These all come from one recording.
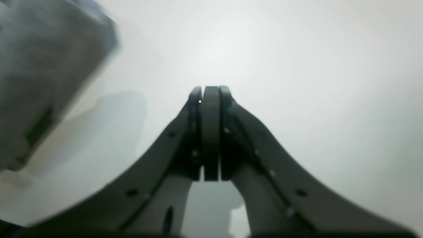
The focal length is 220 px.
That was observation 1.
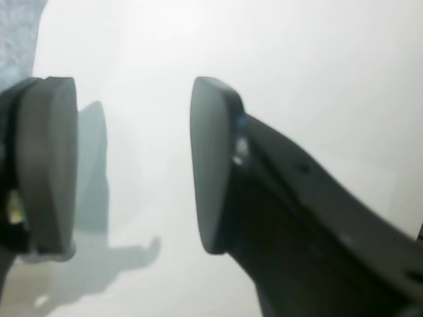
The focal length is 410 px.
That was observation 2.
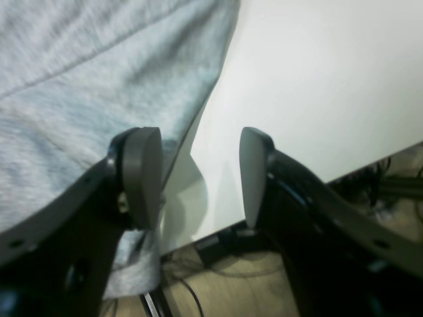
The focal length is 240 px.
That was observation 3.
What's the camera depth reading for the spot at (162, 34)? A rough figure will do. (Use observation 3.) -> 15cm
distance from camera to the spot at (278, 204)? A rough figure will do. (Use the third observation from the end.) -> 6cm
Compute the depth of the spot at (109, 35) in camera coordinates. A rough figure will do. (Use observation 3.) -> 15cm
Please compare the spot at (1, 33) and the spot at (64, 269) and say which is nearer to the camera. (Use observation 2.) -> The spot at (1, 33)
